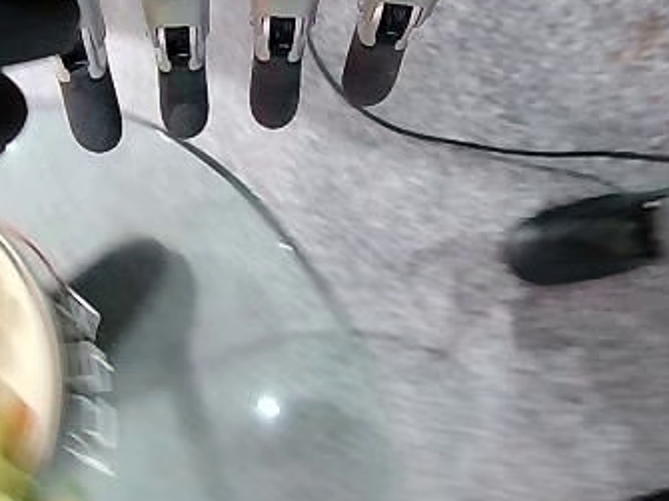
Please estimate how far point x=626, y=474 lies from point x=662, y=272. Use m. 0.191 m.
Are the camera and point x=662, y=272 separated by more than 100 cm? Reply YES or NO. NO.
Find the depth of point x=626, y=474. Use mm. 651 mm.
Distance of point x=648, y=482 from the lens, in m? 0.647 m.
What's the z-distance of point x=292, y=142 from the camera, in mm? 705 mm.
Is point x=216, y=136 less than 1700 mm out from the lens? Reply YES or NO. YES.
